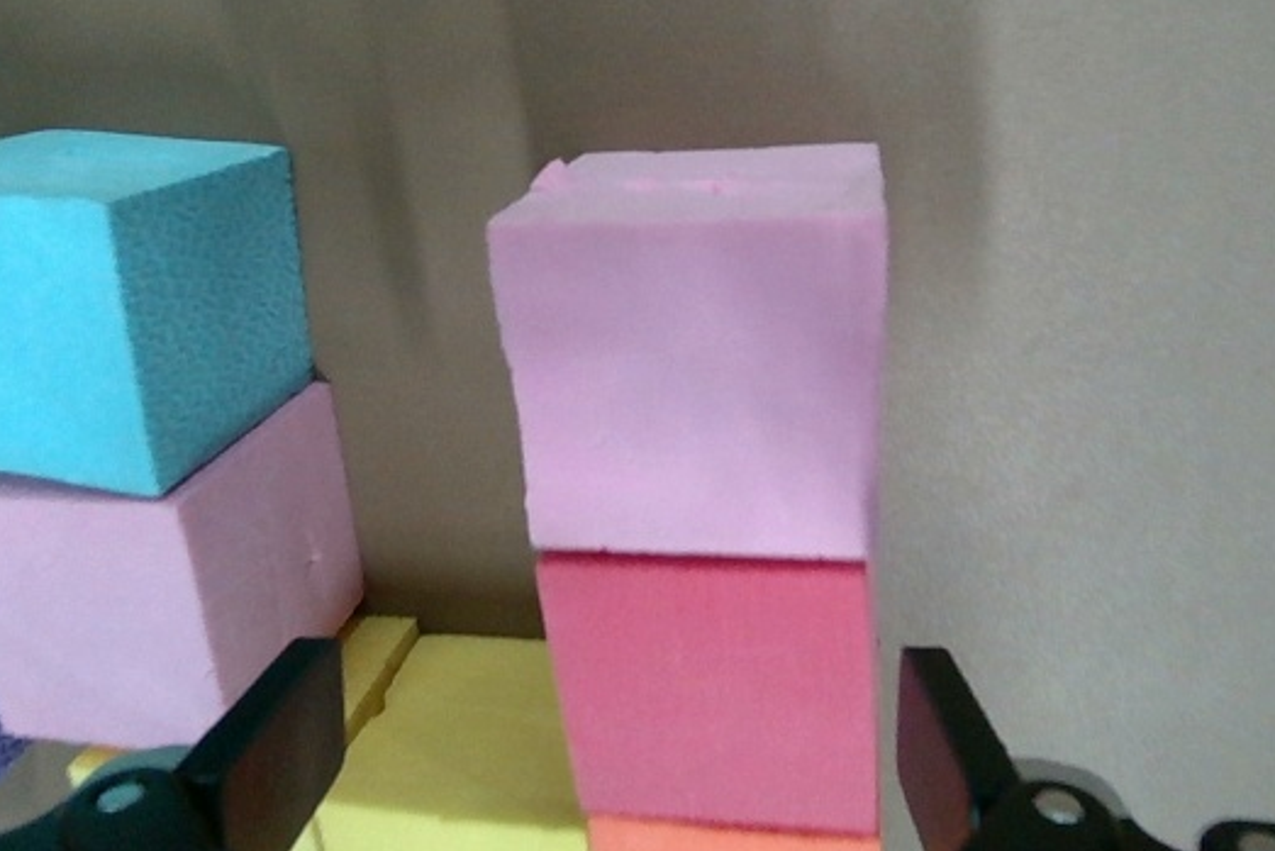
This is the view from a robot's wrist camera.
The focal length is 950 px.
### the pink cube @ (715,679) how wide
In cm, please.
Close to 5.7 cm.

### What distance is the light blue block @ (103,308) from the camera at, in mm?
The camera is 169 mm from the light blue block @ (103,308).

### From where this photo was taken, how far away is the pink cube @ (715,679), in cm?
Around 16.8 cm.

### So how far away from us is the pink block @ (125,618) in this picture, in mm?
Estimated at 196 mm.

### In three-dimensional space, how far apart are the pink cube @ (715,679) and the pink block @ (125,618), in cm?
approx 12.5 cm

